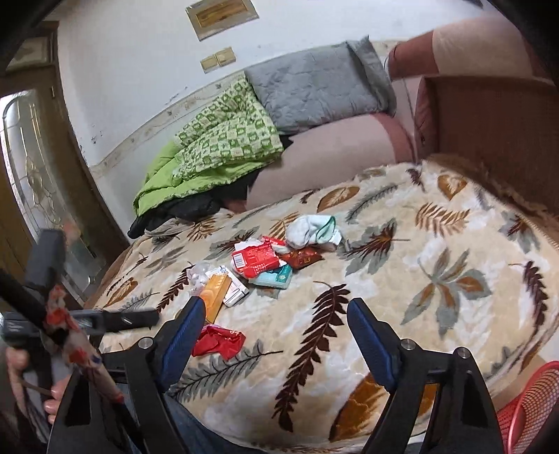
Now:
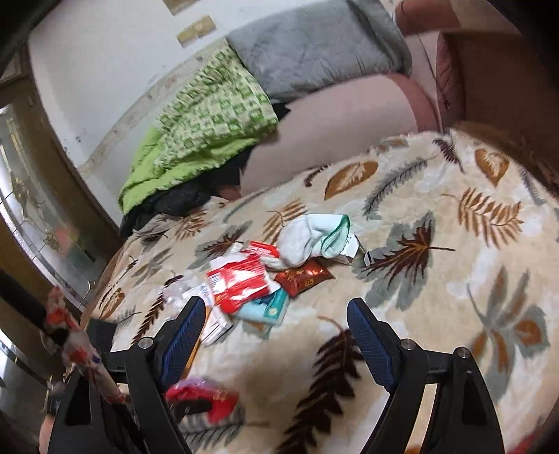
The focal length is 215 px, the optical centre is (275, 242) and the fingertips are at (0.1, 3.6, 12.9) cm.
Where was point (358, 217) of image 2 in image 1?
[342, 222]
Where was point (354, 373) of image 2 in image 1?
[342, 311]
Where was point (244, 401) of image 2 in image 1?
[261, 338]
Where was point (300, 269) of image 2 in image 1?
[301, 250]
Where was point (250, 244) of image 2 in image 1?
[262, 237]
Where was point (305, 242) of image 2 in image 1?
[306, 231]
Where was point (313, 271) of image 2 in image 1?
[310, 252]
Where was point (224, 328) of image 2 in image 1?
[243, 292]
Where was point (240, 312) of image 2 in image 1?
[257, 279]
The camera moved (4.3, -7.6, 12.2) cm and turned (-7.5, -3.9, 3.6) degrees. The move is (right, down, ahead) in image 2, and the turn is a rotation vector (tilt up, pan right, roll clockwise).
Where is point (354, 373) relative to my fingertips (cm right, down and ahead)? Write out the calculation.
Match in image 1: (342, 311)
Lens distortion: too large to triangulate
Depth by eye ≈ 17.3 cm
Right of the camera ≈ 7.8 cm
Down from the camera ≈ 13.1 cm
Offset = (right, down, depth) - fingertips = (7.8, 13.1, 17.3) - (0.1, 3.6, 12.9) = (7.7, 9.5, 4.4) cm
Between the fingers? no
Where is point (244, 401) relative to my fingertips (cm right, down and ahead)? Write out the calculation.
Match in image 1: (261, 338)
Lens distortion: too large to triangulate
Depth by eye ≈ 19.1 cm
Right of the camera ≈ -3.5 cm
Down from the camera ≈ 18.0 cm
Offset = (right, down, depth) - fingertips = (-3.5, 18.0, 19.1) - (0.1, 3.6, 12.9) = (-3.6, 14.4, 6.2) cm
Between the fingers? no
